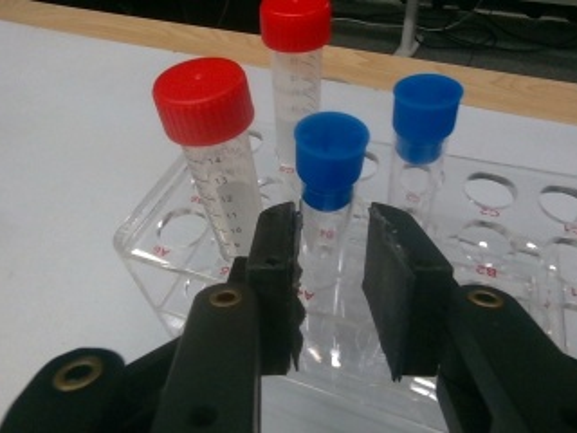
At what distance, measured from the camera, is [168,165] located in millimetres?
267

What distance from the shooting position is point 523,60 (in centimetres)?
151.5

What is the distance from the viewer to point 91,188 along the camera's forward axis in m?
0.257

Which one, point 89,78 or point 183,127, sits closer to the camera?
point 183,127

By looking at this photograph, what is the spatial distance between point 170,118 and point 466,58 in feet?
5.755

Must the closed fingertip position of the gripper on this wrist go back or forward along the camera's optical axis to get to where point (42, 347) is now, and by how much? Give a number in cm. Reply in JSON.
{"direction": "forward", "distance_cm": 7.2}

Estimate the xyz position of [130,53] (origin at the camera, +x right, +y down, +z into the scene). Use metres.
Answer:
(-0.155, -0.161, 0.386)

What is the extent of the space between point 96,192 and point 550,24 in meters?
2.059

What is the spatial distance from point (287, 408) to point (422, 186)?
10.5 centimetres

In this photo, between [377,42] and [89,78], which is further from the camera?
[377,42]

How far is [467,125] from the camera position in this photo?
0.272 meters

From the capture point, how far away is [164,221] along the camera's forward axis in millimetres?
135

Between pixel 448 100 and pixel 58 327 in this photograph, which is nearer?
pixel 448 100

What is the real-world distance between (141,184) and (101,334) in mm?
103

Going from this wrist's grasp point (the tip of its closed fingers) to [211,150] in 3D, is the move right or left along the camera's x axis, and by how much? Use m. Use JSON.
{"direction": "left", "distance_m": 0.027}

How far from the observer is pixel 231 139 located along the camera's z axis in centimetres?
8.8

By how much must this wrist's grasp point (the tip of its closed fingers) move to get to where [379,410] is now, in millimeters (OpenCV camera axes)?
(26, 70, 41)

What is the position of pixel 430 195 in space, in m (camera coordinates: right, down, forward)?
(0.039, -0.006, 0.107)

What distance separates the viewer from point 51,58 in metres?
0.390

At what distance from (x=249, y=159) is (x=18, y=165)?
258 millimetres

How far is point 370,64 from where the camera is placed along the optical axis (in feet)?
1.236

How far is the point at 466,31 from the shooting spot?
169.7 centimetres

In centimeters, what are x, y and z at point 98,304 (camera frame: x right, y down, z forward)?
(-9.5, 4.4, 19.8)

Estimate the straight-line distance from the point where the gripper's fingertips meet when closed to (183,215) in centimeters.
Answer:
5.8

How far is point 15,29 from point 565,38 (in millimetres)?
1913

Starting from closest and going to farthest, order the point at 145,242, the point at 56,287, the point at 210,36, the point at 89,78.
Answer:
the point at 145,242 → the point at 56,287 → the point at 89,78 → the point at 210,36

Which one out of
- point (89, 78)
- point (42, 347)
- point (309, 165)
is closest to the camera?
point (309, 165)
